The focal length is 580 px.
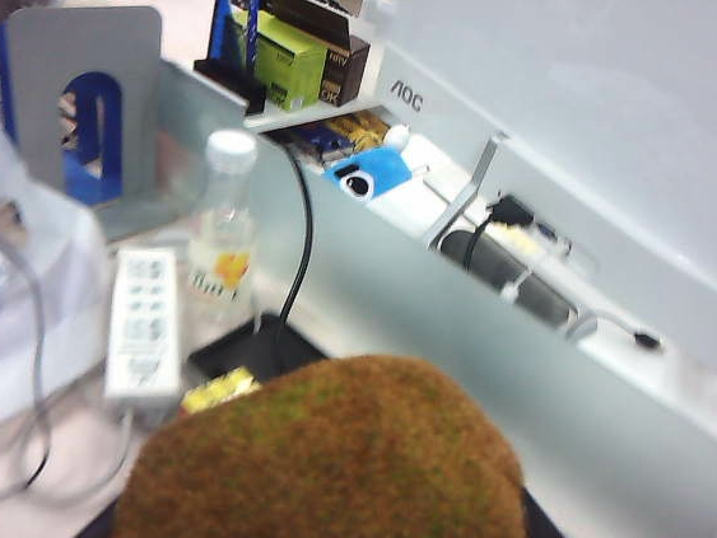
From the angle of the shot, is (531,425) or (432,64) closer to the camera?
(531,425)

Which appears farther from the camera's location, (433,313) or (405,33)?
(405,33)

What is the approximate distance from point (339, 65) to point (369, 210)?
0.326m

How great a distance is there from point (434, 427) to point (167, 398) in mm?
431

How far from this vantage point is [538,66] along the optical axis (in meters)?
0.565

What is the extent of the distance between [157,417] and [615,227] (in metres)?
0.444

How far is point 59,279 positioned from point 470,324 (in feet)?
1.219

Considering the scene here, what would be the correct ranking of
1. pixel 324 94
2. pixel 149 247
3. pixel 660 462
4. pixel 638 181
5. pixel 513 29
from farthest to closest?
pixel 324 94, pixel 149 247, pixel 513 29, pixel 638 181, pixel 660 462

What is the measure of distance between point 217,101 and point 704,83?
1.477 feet

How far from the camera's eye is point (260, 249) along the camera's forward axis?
2.167 ft

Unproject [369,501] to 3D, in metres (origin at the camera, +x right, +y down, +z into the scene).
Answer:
(0.002, 0.033, 0.082)

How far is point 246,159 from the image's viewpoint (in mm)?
489

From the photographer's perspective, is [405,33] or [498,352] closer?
[498,352]

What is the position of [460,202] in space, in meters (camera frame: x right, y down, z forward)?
(0.109, -0.071, 0.616)

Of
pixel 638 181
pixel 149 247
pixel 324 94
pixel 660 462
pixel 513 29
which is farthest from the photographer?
pixel 324 94

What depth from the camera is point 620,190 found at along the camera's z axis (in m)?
0.534

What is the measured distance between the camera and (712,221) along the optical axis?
0.483 metres

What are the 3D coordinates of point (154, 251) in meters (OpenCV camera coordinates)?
(-0.209, -0.018, 0.604)

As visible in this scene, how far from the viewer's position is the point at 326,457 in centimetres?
8.5

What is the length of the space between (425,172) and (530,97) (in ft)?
0.515

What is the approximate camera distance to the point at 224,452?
8.5 cm

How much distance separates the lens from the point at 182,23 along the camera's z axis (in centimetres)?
114.0

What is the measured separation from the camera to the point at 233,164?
1.590 ft
